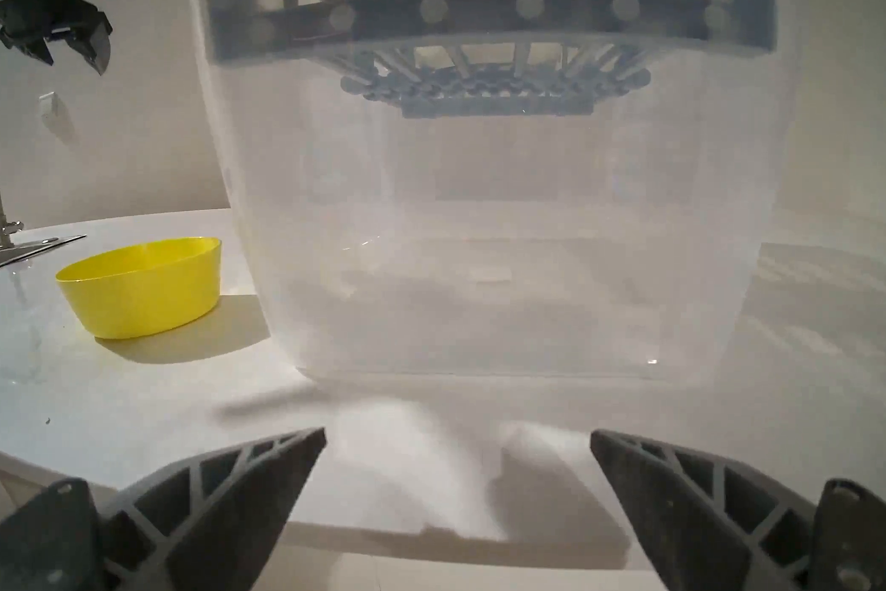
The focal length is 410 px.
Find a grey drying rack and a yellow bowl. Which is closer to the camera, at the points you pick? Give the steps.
Grey drying rack: pixel (489, 16), depth ≈ 13.0 cm
Yellow bowl: pixel (140, 287), depth ≈ 23.3 cm
Compare the depths: 13.0 < 23.3
Answer: grey drying rack
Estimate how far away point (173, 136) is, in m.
1.08
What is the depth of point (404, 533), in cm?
12.2
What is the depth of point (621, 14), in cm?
12.6
